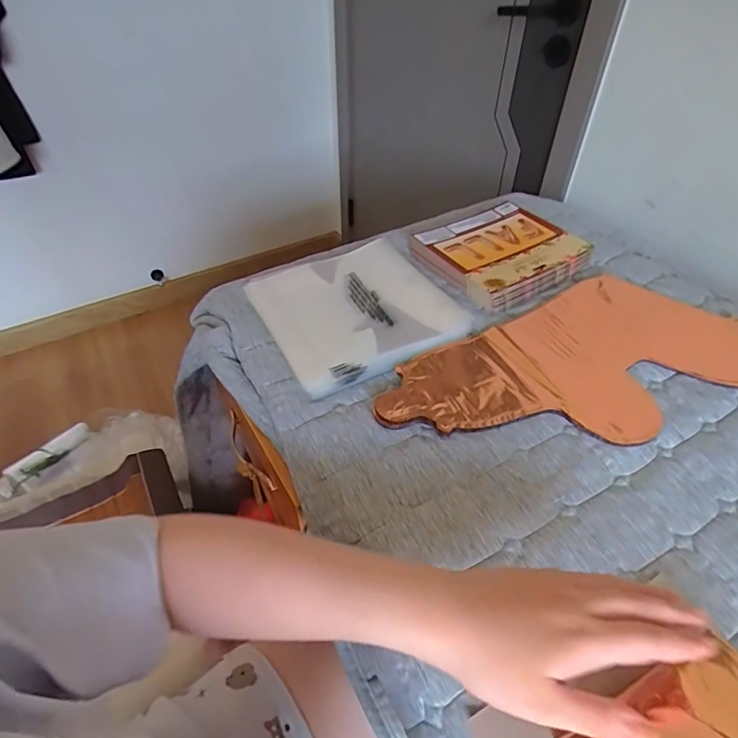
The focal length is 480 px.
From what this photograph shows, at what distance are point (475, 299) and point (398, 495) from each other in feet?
1.004

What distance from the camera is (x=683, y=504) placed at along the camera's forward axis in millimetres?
428

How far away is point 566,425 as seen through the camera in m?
0.489

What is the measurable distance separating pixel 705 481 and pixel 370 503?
0.310m

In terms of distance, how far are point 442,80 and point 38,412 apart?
1581 mm

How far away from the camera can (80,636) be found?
0.287 m

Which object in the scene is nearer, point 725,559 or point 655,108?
point 725,559

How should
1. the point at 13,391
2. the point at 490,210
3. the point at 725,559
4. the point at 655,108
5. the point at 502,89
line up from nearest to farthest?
the point at 725,559
the point at 490,210
the point at 655,108
the point at 502,89
the point at 13,391

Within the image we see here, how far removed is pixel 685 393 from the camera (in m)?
0.521

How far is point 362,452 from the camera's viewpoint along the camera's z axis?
0.465 m

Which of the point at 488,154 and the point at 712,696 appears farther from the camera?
the point at 488,154

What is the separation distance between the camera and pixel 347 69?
5.371ft

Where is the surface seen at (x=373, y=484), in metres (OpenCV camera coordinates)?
(0.004, 0.105, 0.437)

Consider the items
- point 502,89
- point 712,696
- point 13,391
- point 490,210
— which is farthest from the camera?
point 13,391

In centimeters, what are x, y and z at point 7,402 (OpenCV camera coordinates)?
(-111.6, 10.4, 148.7)

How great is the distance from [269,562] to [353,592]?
6.3 cm

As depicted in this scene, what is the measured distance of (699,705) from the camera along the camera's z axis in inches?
11.74

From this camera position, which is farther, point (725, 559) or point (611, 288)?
point (611, 288)

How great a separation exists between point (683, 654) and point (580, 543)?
12.2 cm

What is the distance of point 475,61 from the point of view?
1.340 m

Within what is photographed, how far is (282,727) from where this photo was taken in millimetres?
475

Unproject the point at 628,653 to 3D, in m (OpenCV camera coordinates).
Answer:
(0.151, 0.165, 0.280)

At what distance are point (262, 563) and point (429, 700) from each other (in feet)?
0.508
